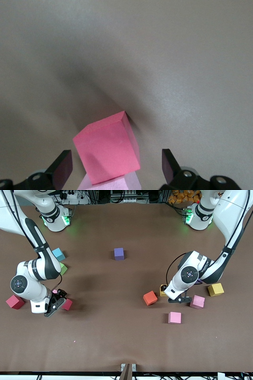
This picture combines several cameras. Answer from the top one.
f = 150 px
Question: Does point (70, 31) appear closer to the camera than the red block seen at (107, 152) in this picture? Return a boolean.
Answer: False

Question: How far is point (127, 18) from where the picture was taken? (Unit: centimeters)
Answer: 20.9 cm

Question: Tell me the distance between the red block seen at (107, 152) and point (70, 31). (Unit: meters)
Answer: 0.170 m

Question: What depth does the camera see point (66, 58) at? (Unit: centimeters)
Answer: 21.8 cm

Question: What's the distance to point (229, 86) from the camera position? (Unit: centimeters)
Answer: 20.9 cm

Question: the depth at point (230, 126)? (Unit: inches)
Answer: 8.4 in

